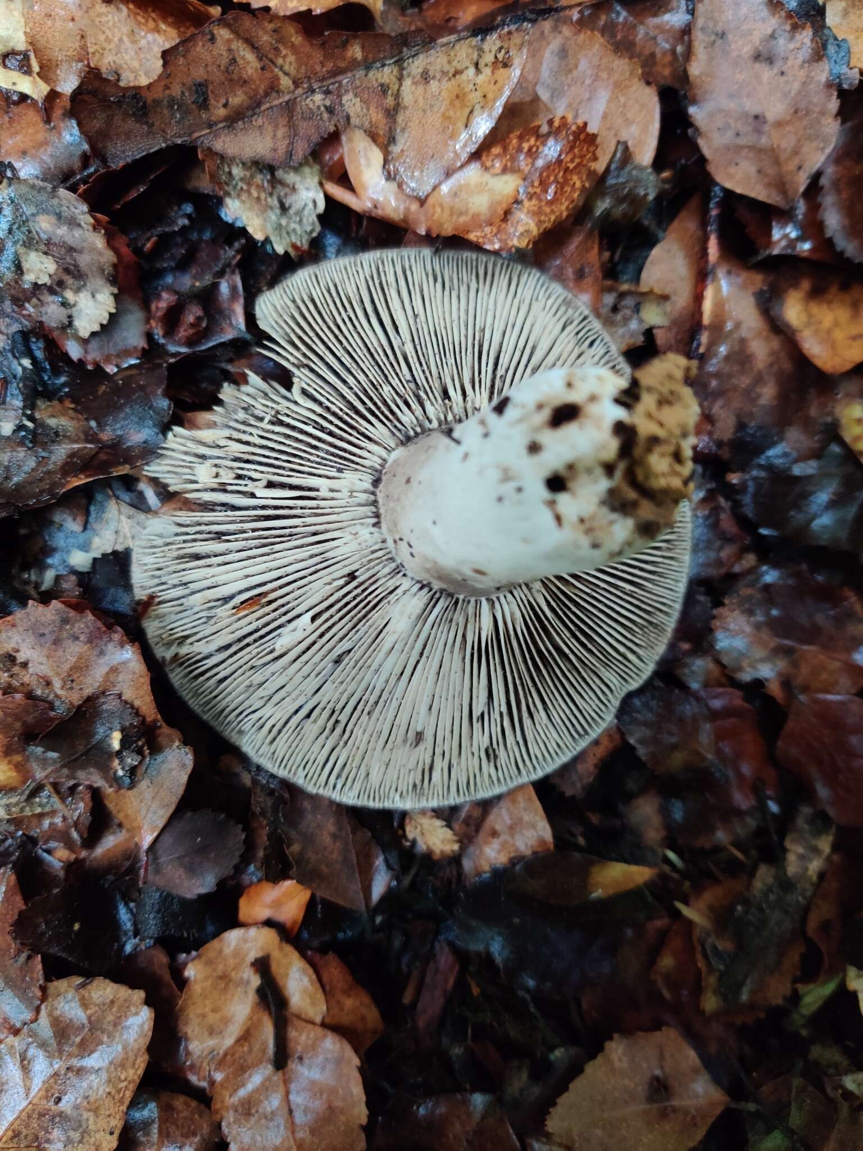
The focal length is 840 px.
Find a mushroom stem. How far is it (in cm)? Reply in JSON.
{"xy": [544, 477], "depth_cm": 11.1}
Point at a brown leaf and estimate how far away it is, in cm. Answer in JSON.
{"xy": [316, 94], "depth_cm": 15.1}
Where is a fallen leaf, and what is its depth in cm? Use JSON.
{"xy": [237, 993], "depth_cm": 15.5}
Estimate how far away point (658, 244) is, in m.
0.18
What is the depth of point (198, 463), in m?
0.14
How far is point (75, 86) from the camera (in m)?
0.15
